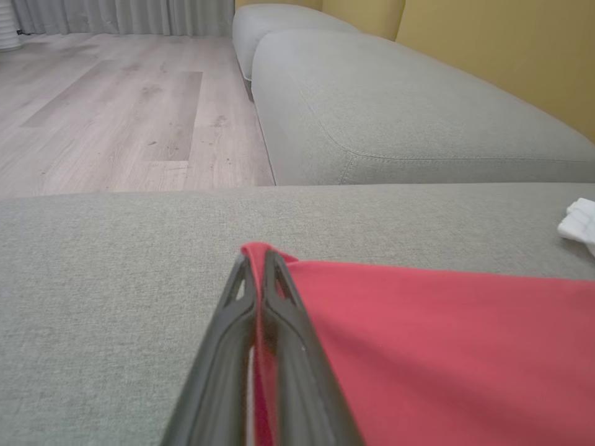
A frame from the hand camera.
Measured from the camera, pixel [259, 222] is 24.9 centimetres away.
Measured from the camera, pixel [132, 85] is 161.1 centimetres away.
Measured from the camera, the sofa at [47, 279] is 17.7 centimetres away.
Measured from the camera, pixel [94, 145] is 105.2 centimetres away.
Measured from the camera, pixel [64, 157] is 96.5 centimetres away.
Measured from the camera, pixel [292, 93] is 72.7 centimetres away.
